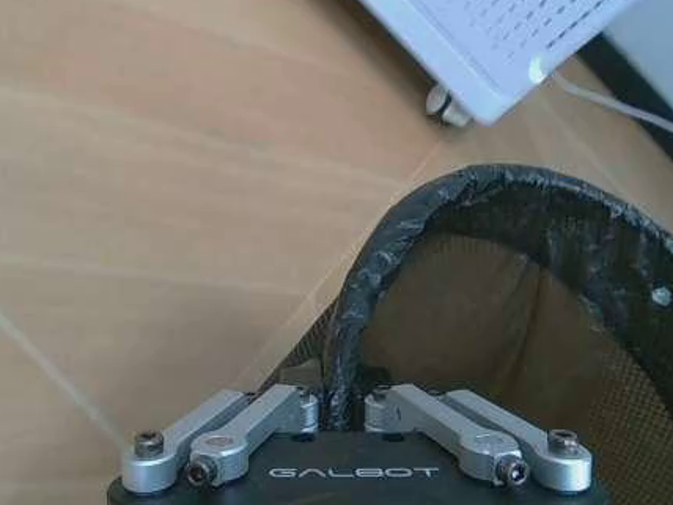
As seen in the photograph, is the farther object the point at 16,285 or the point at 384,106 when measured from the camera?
the point at 384,106

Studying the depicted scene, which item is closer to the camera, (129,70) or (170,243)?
(170,243)

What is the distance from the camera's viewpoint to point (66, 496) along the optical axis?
367 mm

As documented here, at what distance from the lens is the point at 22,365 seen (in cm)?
38.1

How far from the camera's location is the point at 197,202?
510 mm

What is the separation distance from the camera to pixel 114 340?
421 mm

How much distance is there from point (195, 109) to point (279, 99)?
3.92 inches

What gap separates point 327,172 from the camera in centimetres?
61.3

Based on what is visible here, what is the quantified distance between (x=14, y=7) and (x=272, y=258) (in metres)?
0.297

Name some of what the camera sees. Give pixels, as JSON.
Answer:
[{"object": "bin", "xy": [513, 189]}]

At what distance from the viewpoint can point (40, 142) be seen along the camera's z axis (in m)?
0.451

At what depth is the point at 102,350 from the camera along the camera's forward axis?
1.359ft

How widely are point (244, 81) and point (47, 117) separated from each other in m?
0.203

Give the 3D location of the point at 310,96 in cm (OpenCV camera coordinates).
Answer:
(-2.8, -16.5, 65.1)

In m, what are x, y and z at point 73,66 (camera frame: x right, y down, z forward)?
(-0.218, -0.153, 0.496)

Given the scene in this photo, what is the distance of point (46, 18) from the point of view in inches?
19.70

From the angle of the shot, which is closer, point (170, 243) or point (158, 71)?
point (170, 243)

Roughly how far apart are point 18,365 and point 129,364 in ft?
0.233
